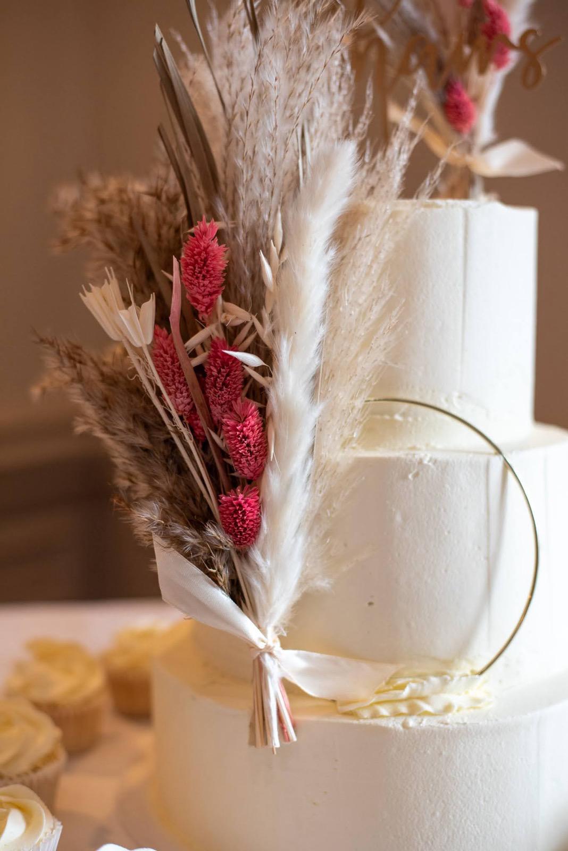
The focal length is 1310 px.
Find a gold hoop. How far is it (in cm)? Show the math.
Location: (527, 505)
Edges: (458, 415), (519, 627)
Apparent size = sqrt((519 - 458)^2 + (627 - 415)^2) = 221 px
Actual size: about 11.7 cm
Depth = focal length * actual size / apparent size = 1310 * 11.7 / 221 = 69.4 cm
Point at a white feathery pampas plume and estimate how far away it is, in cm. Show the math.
Location: (298, 384)
Edges: (267, 636), (325, 149)
Apparent size = sqrt((325 - 267)^2 + (636 - 149)^2) = 490 px
Actual size: about 23.7 cm
Depth = focal length * actual size / apparent size = 1310 * 23.7 / 490 = 63.4 cm
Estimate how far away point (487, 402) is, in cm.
72.1
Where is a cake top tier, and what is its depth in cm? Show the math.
Location: (461, 323)
Edges: (445, 445), (476, 202)
Apparent size = sqrt((476 - 445)^2 + (445 - 202)^2) = 245 px
Actual size: about 13.3 cm
Depth = focal length * actual size / apparent size = 1310 * 13.3 / 245 = 71.1 cm
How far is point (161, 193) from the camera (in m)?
0.69
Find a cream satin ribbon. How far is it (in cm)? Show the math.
Location: (297, 663)
Edges: (161, 589), (485, 704)
Apparent size = sqrt((485 - 161)^2 + (704 - 589)^2) = 344 px
Actual size: about 17.6 cm
Depth = focal length * actual size / apparent size = 1310 * 17.6 / 344 = 67.0 cm
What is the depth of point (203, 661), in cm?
74.1
